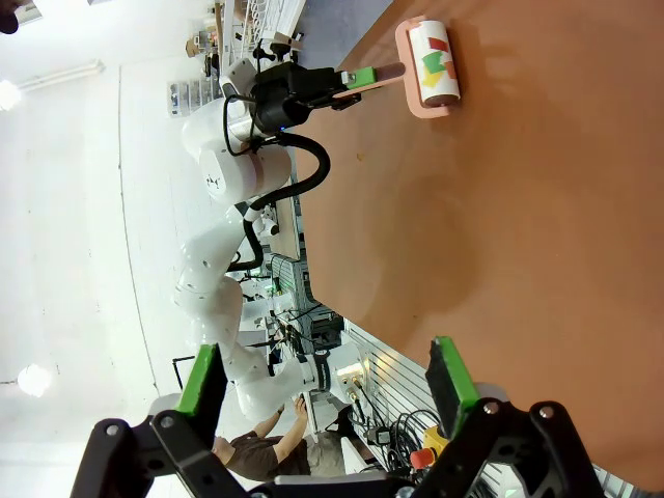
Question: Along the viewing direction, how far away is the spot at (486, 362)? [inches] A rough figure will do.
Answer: About 17 inches from the camera.

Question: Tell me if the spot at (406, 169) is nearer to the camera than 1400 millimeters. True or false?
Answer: true

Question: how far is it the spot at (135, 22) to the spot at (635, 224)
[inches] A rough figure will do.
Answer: Best guess: 163 inches.

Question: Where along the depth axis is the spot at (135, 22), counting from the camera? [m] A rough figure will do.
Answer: The depth is 2.85 meters.

